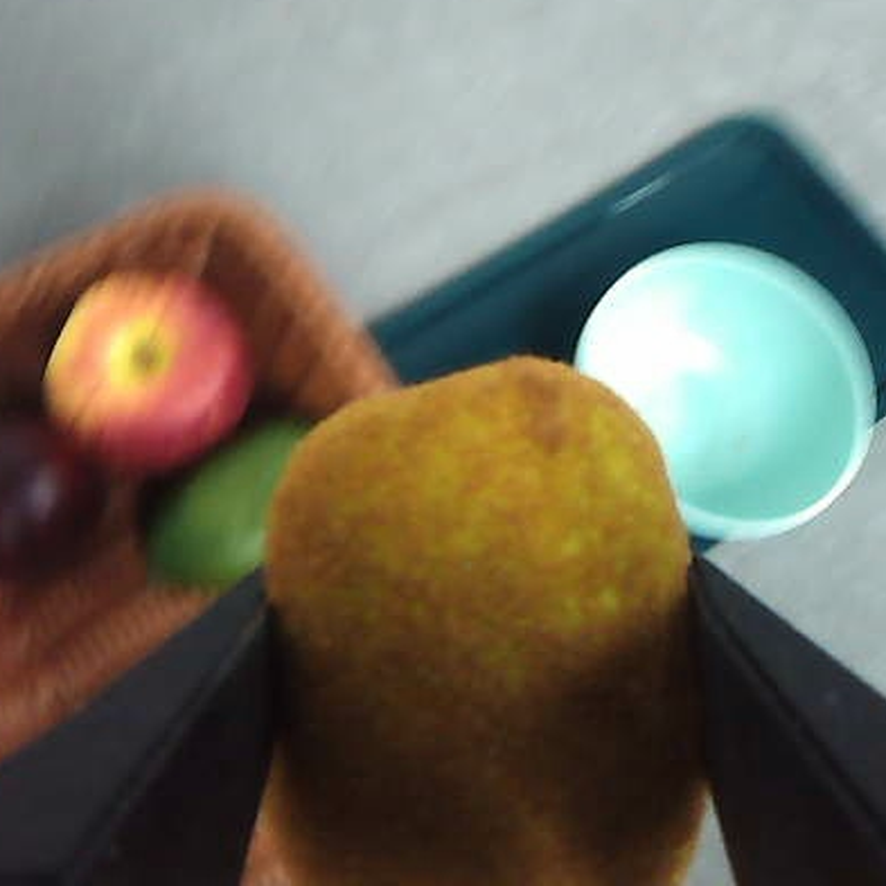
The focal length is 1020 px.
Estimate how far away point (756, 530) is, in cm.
40.5
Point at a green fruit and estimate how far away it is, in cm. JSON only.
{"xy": [215, 510], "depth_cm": 36.0}
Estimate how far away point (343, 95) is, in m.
0.500
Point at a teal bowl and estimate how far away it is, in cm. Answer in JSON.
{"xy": [727, 384], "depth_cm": 46.3}
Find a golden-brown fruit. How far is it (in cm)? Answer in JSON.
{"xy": [485, 618], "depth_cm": 9.9}
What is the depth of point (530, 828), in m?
0.100
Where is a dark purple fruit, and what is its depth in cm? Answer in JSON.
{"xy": [3, 497], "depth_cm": 34.5}
